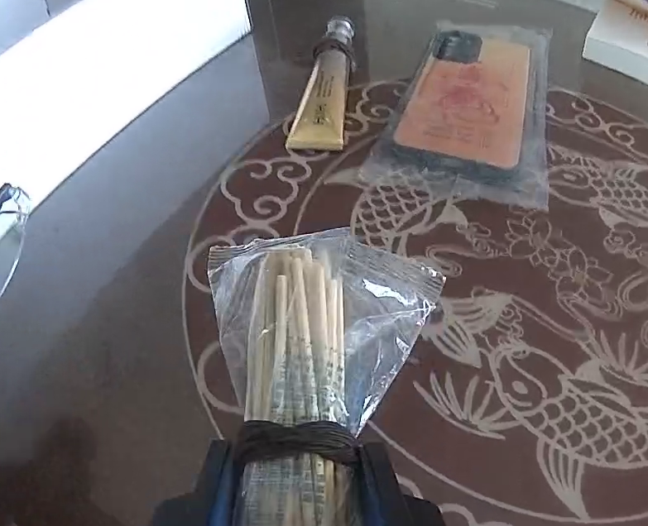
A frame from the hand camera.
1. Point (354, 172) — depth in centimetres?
27.0 centimeters
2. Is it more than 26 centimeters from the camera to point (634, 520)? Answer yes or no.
no
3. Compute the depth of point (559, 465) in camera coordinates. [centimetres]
16.3 centimeters
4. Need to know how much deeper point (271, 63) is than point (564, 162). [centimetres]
9.6 centimeters
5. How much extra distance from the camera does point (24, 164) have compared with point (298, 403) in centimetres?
14.9 centimeters
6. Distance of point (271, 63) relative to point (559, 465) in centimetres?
32.4 centimeters
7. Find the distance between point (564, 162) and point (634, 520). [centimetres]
19.4 centimeters
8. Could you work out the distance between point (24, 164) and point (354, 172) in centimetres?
20.2 centimeters
